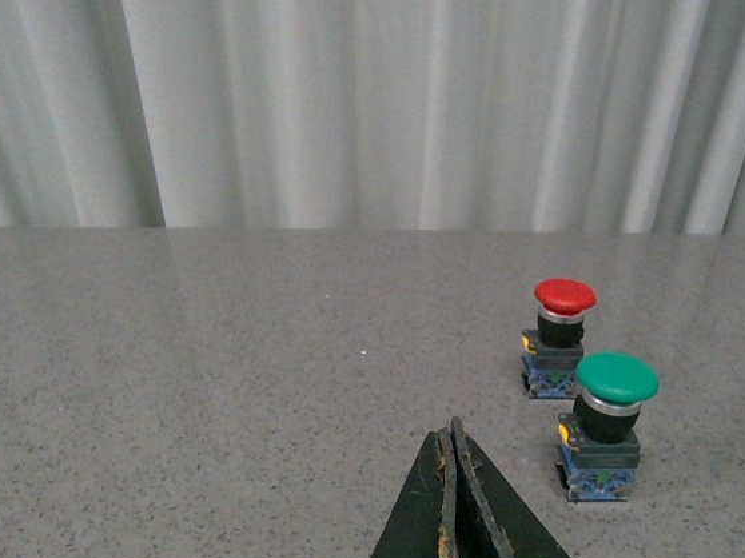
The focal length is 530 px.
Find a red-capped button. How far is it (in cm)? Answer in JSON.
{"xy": [566, 297], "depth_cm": 33.6}
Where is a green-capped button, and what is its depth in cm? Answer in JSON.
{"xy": [617, 377], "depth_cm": 26.0}
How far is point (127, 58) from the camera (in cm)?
60.1
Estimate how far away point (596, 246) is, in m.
0.638
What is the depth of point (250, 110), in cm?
63.4
